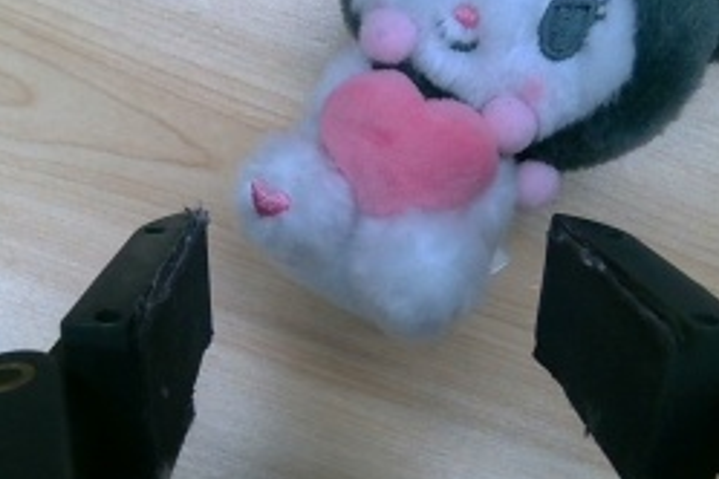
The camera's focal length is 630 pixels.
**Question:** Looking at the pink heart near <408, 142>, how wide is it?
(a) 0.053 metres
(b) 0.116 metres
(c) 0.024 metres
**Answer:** (c) 0.024 metres

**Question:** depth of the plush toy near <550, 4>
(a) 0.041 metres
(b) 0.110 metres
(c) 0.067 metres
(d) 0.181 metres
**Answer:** (b) 0.110 metres

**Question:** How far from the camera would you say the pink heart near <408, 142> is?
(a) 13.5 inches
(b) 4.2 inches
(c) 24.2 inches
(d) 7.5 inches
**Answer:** (b) 4.2 inches

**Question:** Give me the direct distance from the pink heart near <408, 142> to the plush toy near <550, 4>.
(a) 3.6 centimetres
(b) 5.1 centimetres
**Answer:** (a) 3.6 centimetres

